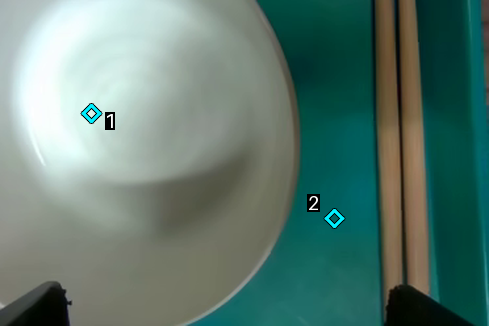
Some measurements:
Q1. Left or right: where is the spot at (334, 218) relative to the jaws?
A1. right

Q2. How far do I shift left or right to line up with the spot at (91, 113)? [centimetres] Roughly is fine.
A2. 5 centimetres to the left

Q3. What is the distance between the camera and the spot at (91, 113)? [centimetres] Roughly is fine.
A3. 15 centimetres

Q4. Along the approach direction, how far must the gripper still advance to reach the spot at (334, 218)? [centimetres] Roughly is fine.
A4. 6 centimetres

